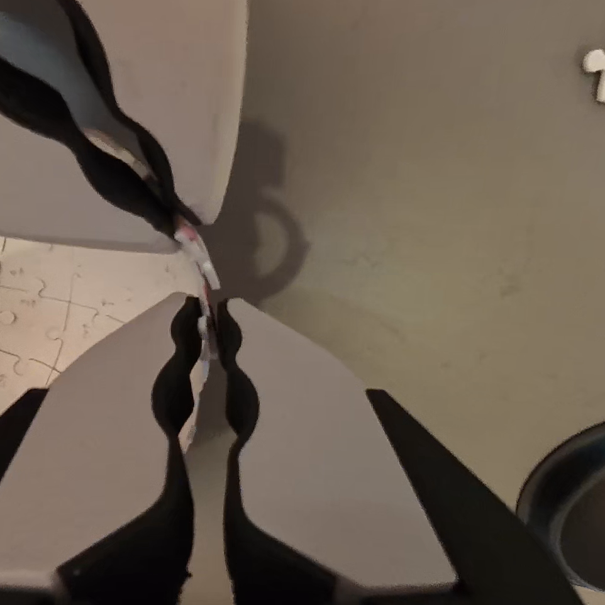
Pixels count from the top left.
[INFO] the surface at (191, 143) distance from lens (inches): 3.4
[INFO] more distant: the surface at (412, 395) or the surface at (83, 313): surface at (412, 395)
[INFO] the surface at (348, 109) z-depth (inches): 6.8
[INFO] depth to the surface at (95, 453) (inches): 2.9
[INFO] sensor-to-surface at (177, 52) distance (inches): 2.9
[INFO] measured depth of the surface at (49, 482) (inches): 2.6
